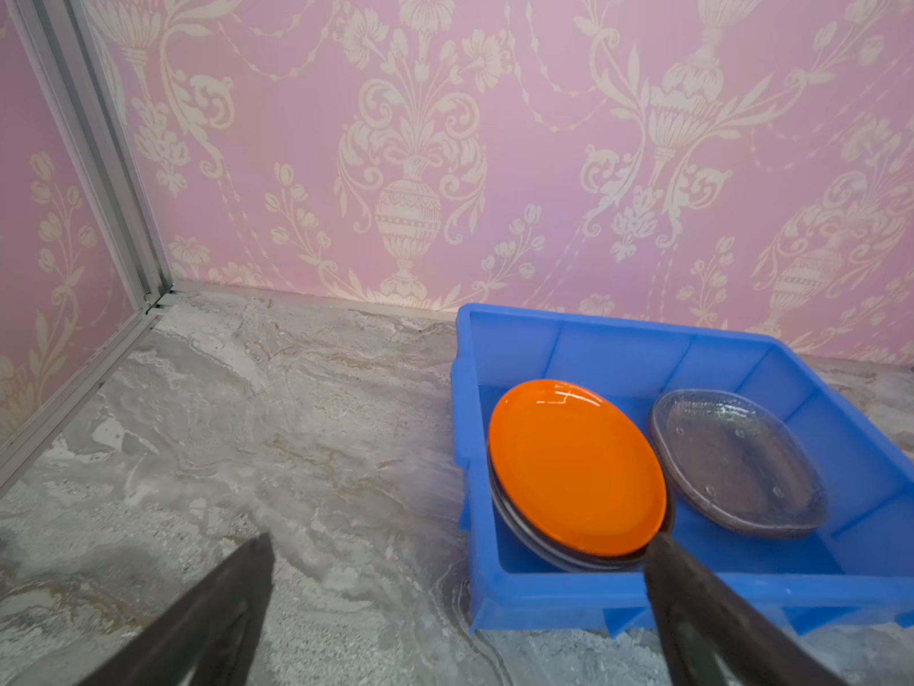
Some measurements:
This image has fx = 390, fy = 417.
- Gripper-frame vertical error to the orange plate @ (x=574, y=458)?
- You'd move 0.152m down.
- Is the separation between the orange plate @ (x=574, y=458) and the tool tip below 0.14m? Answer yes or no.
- No.
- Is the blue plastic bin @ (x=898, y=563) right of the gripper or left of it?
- I'm going with right.
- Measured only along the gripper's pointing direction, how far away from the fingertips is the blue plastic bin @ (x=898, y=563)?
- It's 0.133m.
